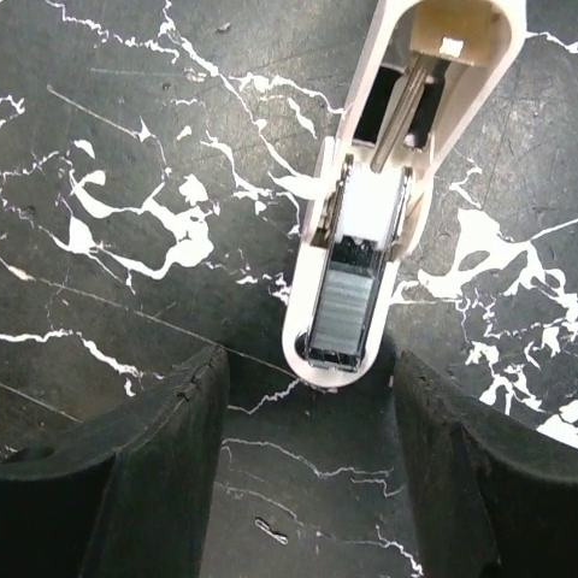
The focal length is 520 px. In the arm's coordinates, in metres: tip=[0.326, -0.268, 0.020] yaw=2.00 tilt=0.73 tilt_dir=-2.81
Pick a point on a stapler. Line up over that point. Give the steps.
Stapler: pixel (441, 48)
Spot straight below the gripper: (308, 355)
Offset right in the image ≈ 0.017 m
Offset up in the image ≈ 0.066 m
Image right, in the arm's axes = (cos(yaw), sin(yaw)) = (cos(2.00), sin(2.00)) = (-0.416, 0.909)
Image up, in the arm's axes = (-sin(yaw), cos(yaw)) = (-0.909, -0.416)
Move = offset right * image right + offset up * image up = 0.017 * (-0.416, 0.909) + 0.066 * (-0.909, -0.416) = (-0.067, -0.012) m
New position = tip + move = (0.326, -0.268) + (-0.067, -0.012) = (0.259, -0.280) m
Length of the move = sqrt((-0.067)^2 + (-0.012)^2) = 0.068 m
Lined up already (within 0.02 m)? 0.068 >= 0.02, so no
